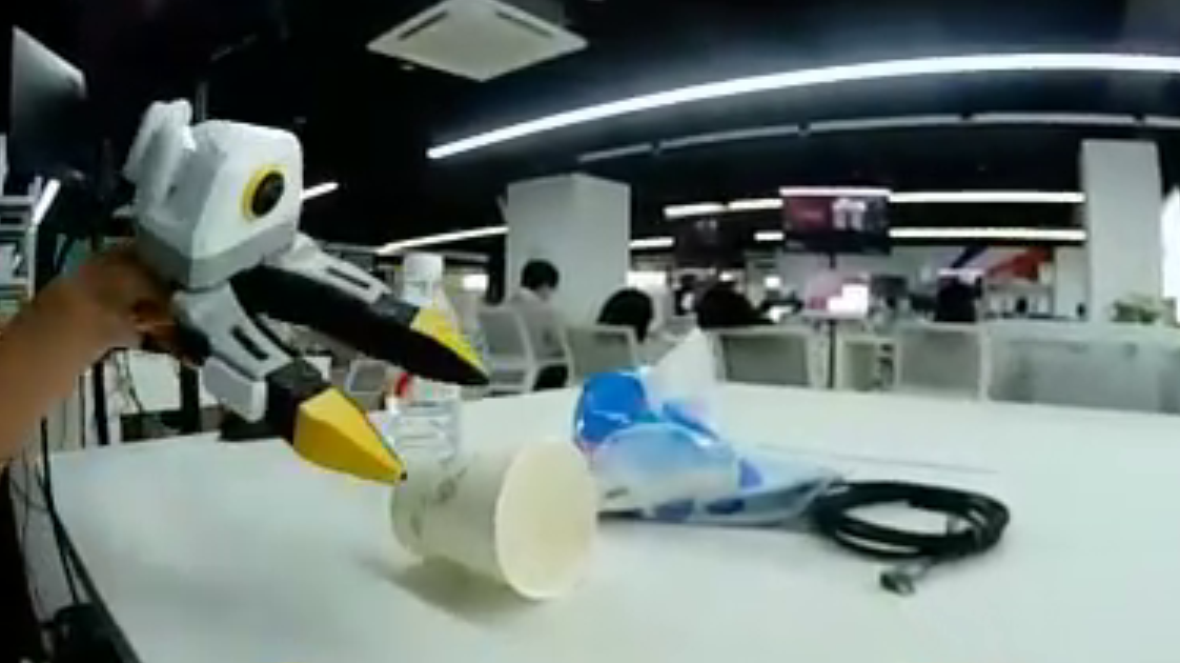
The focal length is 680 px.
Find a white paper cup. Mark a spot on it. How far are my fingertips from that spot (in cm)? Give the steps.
Where the fingertips would meet: pixel (645, 657), depth ≈ 12.8 cm
White paper cup: pixel (509, 516), depth ≈ 29.3 cm
Ahead = object depth − fingertip depth = 29.3 − 12.8 = 16.5 cm
Right of the fingertips ≈ -4.7 cm
Down from the fingertips ≈ 0.4 cm
Distance = √(ahead² + right² + down²) = √(16.5² + (-4.7)² + 0.4²) = 17.2 cm
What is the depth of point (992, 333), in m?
1.237
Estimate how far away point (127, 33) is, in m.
0.830
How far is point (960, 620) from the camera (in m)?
0.258
